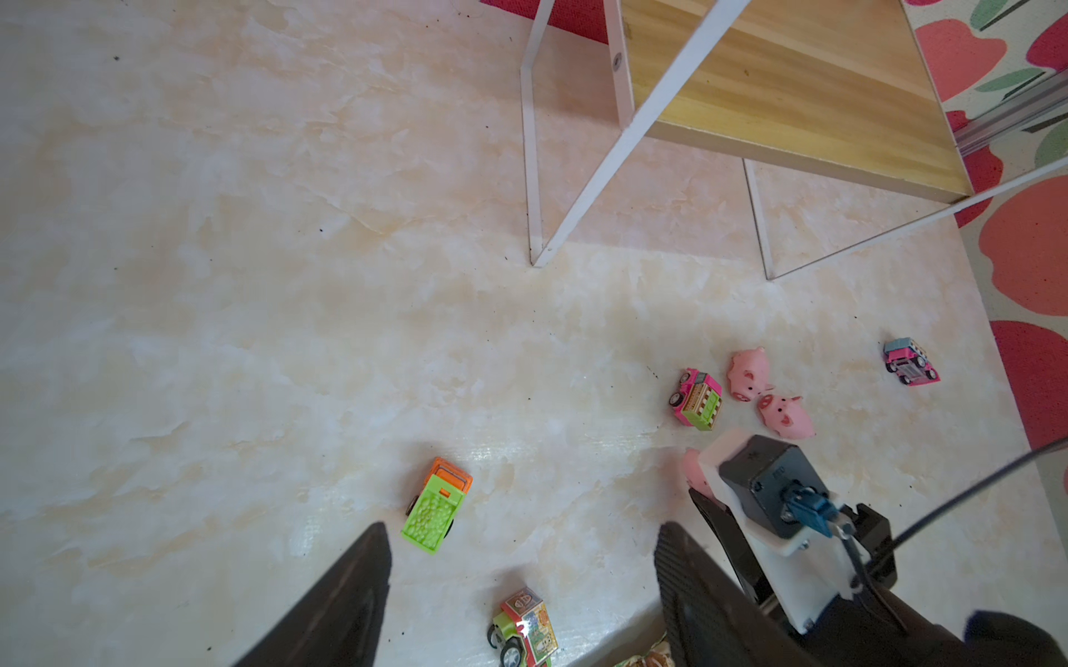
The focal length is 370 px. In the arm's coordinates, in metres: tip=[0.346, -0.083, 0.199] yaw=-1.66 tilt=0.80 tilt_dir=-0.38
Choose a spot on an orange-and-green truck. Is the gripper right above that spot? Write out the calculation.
Orange-and-green truck: at (435, 507)
Where the gripper would land: (450, 485)
Error right in the picture: about -0.008 m
Error up in the picture: about -0.013 m
Picture right, in the arm's axes = (cos(yaw), sin(yaw)) = (cos(-1.66), sin(-1.66)) = (-0.089, -0.996)
Picture up, in the arm's axes = (-sin(yaw), cos(yaw)) = (0.996, -0.089)
Move = error right * picture right + error up * picture up = -0.008 * (-0.089, -0.996) + (-0.013) * (0.996, -0.089) = (-0.012, 0.009) m
Goal = tip + move = (0.346, -0.083) + (-0.012, 0.009) = (0.334, -0.074) m
Distance to move = sqrt((-0.012)^2 + 0.009^2) = 0.015 m
Lined up (within 0.02 m)? 0.015 < 0.02, so yes
